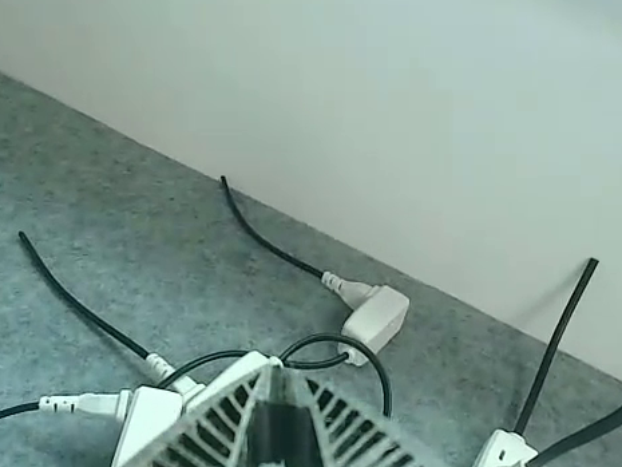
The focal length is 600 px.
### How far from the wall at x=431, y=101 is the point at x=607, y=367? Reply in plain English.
Between the point at x=607, y=367 and the wall at x=431, y=101, the distance is 28.8 cm.

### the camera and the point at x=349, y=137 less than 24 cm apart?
No

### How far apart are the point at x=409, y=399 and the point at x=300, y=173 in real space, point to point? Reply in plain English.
Straight-line distance, the point at x=409, y=399 to the point at x=300, y=173: 22.4 cm.

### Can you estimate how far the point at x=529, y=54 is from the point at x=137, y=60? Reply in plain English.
Measured point to point, the point at x=137, y=60 and the point at x=529, y=54 are 34.6 cm apart.

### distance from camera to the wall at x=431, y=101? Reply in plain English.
Looking through the camera, the wall at x=431, y=101 is about 45.8 cm away.

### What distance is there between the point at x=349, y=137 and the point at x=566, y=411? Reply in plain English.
The segment joining the point at x=349, y=137 and the point at x=566, y=411 has a length of 29.0 cm.

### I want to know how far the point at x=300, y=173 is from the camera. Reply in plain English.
From where the picture was taken, the point at x=300, y=173 is about 55.6 cm away.

